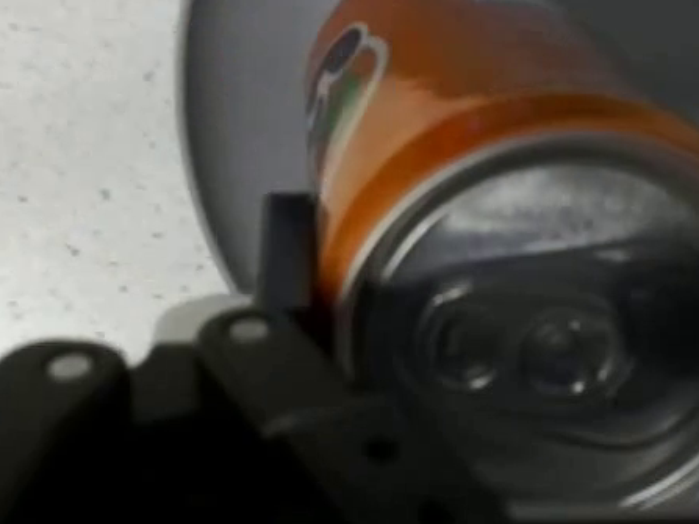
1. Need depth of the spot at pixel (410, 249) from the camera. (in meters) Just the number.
0.140
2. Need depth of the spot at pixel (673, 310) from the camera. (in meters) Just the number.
0.144
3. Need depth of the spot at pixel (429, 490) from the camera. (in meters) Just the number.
0.092
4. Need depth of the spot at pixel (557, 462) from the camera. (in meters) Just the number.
0.152
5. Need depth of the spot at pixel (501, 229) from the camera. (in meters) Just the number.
0.140
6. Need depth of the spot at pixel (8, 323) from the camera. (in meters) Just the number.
0.322
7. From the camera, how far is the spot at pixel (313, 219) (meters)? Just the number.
0.159
